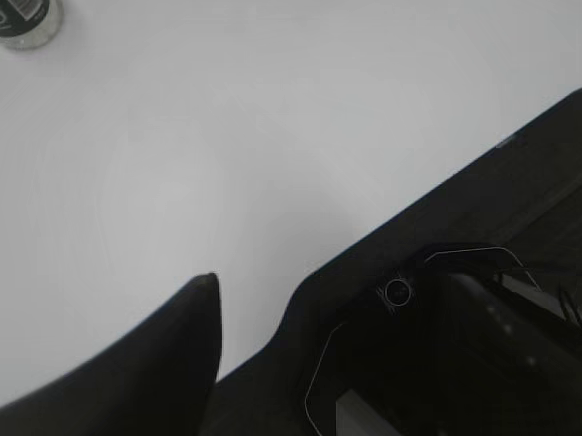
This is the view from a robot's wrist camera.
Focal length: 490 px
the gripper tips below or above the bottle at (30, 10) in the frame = below
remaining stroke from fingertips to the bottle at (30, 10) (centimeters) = 28.9
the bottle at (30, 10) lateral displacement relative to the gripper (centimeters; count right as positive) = -22.1
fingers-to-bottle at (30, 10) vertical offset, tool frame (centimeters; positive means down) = -5.7
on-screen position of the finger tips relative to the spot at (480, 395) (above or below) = above
